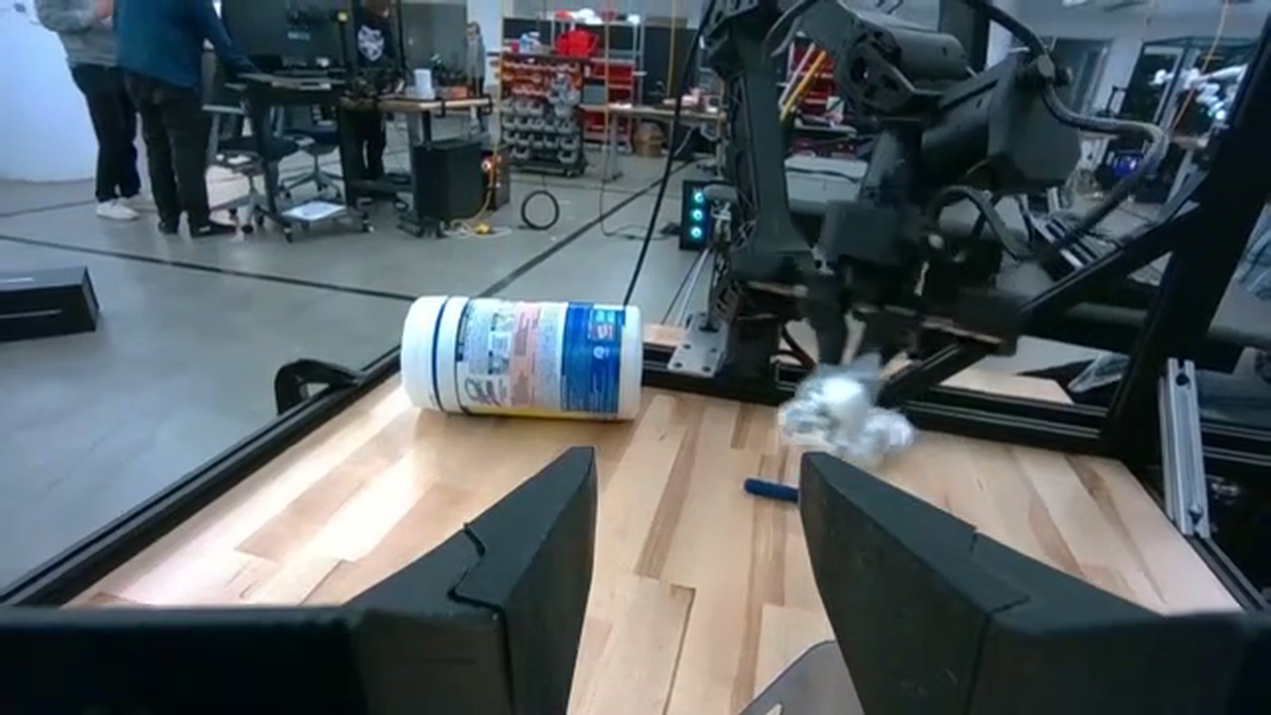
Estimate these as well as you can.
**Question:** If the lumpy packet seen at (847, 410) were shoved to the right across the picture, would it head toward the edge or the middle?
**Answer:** the edge

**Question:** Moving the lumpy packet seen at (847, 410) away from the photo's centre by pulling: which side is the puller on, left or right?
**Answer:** right

